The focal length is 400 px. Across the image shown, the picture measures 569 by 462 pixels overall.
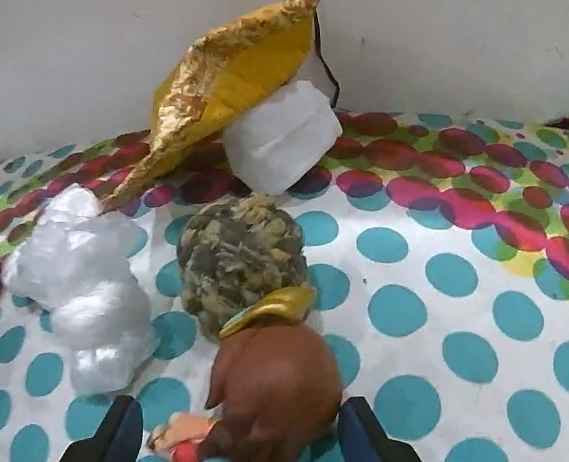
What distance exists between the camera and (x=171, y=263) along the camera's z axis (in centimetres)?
19.7

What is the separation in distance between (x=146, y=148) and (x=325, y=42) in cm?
15.3

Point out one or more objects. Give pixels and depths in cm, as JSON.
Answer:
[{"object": "polka-dot counter", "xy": [536, 348], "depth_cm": 13.5}]

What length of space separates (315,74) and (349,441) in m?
0.24

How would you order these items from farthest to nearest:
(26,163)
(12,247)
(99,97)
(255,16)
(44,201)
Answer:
(26,163) → (99,97) → (44,201) → (12,247) → (255,16)

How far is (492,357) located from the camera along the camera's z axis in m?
0.14

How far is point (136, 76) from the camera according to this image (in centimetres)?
28.7

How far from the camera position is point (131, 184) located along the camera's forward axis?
163 millimetres

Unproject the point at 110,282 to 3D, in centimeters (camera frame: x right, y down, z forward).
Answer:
(-6.5, 1.8, 14.0)

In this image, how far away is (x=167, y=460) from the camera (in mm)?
124

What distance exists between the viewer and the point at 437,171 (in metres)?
0.22

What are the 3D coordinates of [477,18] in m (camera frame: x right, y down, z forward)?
(0.130, -0.146, 0.220)

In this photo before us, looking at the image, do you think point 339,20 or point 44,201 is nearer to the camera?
point 339,20

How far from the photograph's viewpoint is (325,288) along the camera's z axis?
17.2 cm

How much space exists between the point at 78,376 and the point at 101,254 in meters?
0.05

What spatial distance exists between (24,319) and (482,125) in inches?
12.46

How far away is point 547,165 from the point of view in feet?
0.71
